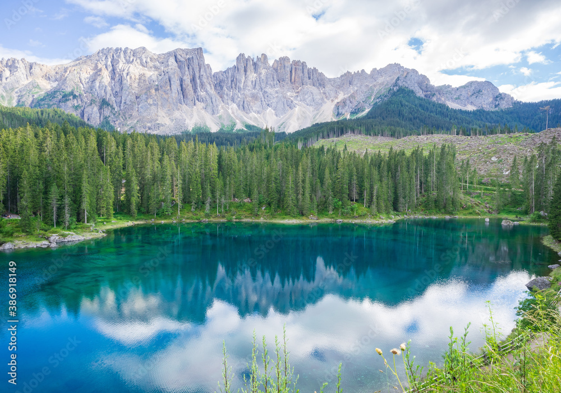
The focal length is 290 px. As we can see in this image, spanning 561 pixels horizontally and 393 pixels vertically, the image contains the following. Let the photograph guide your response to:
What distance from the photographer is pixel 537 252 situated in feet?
153

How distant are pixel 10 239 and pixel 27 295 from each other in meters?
26.6

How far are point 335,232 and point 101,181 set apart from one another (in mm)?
58932

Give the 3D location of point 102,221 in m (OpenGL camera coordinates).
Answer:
(-43.02, -5.96, -70.81)

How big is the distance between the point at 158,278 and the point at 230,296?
10883 millimetres

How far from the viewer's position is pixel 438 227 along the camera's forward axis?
73.1 m

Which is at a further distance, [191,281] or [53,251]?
[53,251]

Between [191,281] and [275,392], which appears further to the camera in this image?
[191,281]

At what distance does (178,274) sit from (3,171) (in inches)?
1901

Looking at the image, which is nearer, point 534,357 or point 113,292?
point 534,357

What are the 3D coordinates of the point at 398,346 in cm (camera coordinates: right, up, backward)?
(888, -1136, -2216)

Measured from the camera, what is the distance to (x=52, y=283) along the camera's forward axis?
33.9m

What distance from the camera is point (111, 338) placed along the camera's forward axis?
902 inches

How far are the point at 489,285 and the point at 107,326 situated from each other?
131 ft

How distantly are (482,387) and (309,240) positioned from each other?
55.4 meters

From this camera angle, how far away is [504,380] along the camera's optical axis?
5.74 m

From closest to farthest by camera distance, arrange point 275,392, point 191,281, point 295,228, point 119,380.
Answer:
point 275,392
point 119,380
point 191,281
point 295,228

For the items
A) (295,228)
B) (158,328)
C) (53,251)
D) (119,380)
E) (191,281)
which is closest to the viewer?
(119,380)

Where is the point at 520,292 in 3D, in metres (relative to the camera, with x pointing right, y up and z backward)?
(25.44, -10.17, -31.09)

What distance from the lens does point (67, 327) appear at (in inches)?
969

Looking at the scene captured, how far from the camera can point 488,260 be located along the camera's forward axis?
44.2 metres

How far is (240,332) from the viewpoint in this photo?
2436 centimetres

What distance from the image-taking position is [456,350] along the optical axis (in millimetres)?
7227
